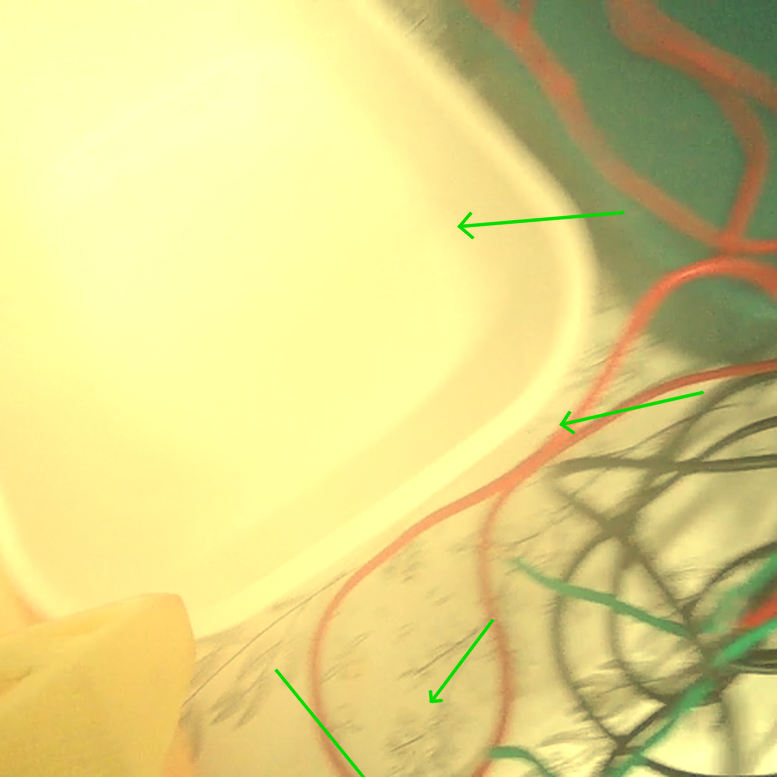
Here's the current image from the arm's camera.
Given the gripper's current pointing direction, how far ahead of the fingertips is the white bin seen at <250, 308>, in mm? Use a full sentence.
The approach depth from the fingertips to the white bin seen at <250, 308> is about 157 mm.

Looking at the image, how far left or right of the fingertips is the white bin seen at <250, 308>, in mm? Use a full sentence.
The sideways correction needed to align the end effector with the white bin seen at <250, 308> is 90 mm to the left.

